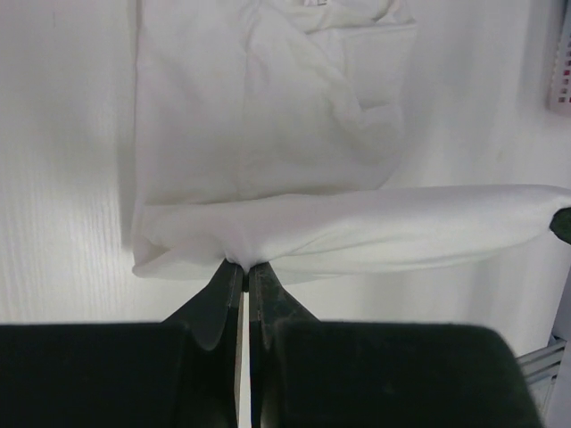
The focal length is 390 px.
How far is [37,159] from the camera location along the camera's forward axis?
239 mm

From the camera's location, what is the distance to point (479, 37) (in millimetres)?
431

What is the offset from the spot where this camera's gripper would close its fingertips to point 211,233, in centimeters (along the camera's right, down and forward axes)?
(-1.1, -1.1, -0.6)

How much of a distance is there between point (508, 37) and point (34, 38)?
1.566 ft

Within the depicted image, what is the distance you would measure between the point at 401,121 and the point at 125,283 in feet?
0.99

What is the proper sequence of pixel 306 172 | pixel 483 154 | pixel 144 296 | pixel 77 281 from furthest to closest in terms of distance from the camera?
pixel 483 154, pixel 306 172, pixel 144 296, pixel 77 281

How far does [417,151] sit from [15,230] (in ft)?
1.23

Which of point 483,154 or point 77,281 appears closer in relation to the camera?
point 77,281

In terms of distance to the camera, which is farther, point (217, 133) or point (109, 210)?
point (217, 133)

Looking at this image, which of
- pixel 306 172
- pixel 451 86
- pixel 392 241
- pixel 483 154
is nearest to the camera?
pixel 392 241

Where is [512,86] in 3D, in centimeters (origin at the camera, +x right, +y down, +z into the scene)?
(26.9, -15.2, 48.1)

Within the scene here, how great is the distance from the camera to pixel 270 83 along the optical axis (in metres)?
0.31

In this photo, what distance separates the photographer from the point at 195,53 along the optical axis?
0.907ft

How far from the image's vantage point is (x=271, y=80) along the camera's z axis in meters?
0.31

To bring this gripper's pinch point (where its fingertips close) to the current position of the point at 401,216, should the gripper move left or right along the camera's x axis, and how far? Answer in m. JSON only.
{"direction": "right", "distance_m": 0.072}

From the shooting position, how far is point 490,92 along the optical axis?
0.46 meters

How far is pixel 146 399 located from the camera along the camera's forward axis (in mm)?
30

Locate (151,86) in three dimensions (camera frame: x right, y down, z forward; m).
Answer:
(-0.095, -0.091, 0.265)

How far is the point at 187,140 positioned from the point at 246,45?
0.284ft

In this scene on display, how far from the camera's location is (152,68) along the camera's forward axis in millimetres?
263

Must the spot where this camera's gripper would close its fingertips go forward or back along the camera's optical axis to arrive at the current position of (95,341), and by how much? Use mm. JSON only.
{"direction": "back", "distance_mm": 116}

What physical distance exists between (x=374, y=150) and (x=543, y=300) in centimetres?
48.8

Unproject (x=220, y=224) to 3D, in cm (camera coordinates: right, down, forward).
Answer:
(-2.4, 0.4, 14.2)

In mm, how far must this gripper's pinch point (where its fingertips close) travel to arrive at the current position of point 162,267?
159

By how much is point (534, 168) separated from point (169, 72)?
0.51 meters

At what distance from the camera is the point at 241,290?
0.357 ft

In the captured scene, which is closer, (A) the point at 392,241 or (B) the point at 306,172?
(A) the point at 392,241
